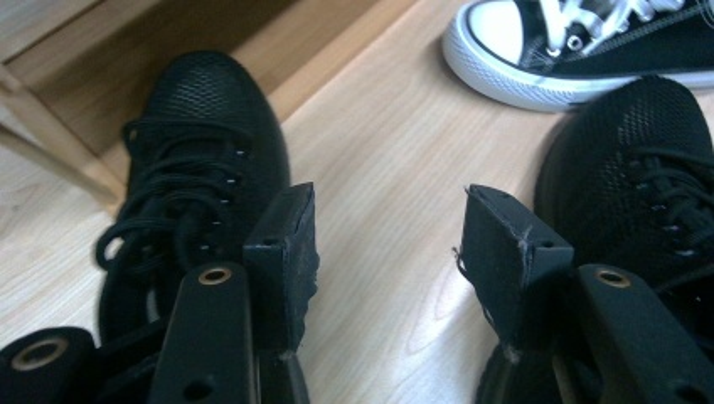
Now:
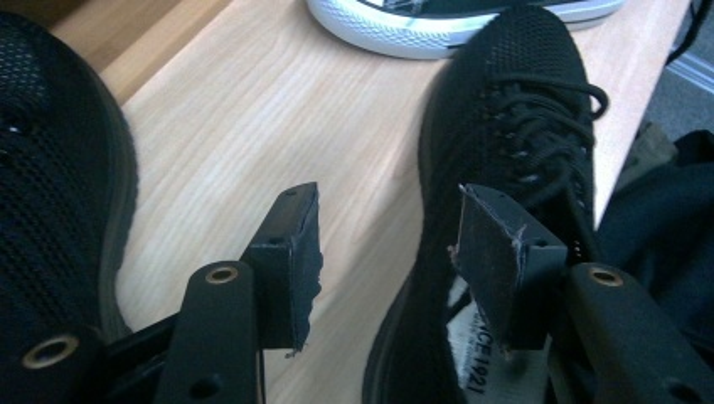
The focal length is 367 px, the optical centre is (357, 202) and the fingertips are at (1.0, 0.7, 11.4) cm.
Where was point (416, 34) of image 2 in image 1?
[544, 91]
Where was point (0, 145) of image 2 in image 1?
[235, 166]
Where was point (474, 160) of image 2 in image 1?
[619, 224]
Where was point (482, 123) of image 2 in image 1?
[623, 190]
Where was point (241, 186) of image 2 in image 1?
[376, 209]
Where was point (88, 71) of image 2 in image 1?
[265, 99]
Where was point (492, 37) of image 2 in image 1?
[623, 105]
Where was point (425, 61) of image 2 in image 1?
[543, 113]
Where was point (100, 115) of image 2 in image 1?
[273, 138]
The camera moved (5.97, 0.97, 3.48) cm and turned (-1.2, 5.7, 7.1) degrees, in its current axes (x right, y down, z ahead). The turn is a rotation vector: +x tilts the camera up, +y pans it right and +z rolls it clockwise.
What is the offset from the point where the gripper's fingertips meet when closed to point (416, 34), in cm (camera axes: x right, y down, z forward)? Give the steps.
Same point in image 1: (544, 91)
Lens distortion: small
Without the rotation = (544, 91) rotated by (1.2, -5.7, -7.1) degrees = (487, 68)
Parallax in x = 487 - 416 = 71 px
Pixels from centre = 487 - 357 = 130 px
Depth = (focal length * move right - pixels from centre * move ahead) / parallax = (367 * 5.97 - 130 * 3.48) / 71 = (2190.99 - 452.4) / 71 = 1738.59 / 71 = 24.5 cm
Right of the camera = (x - centre x) * depth / focal length = (416 - 357) * 24.5 / 367 = 3.9 cm
Down from the camera = (y - centre y) * depth / focal length = (34 - 202) * 24.5 / 367 = -11.2 cm
From the fingertips = (right, down, depth) - fingertips = (3.9, -11.2, 24.5) - (1.0, 0.7, 11.4) = (2.9, -11.9, 13.1) cm
Between the fingers? no
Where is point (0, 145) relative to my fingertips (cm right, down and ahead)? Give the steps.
Same point in image 1: (235, 166)
Lens distortion: small
Without the rotation = (235, 166) rotated by (1.2, -5.7, -7.1) degrees = (189, 175)
Parallax in x = 189 - 0 = 189 px
Pixels from centre = 189 - 357 = -168 px
Depth = (focal length * move right - pixels from centre * move ahead) / parallax = (367 * 5.97 - (-168) * 3.48) / 189 = (2190.99 - (-584.64)) / 189 = 2775.63 / 189 = 14.7 cm
Right of the camera = (x - centre x) * depth / focal length = (0 - 357) * 14.7 / 367 = -14.3 cm
Down from the camera = (y - centre y) * depth / focal length = (145 - 202) * 14.7 / 367 = -2.3 cm
From the fingertips = (right, down, depth) - fingertips = (-14.3, -2.3, 14.7) - (1.0, 0.7, 11.4) = (-15.3, -3.0, 3.3) cm
Between the fingers? no
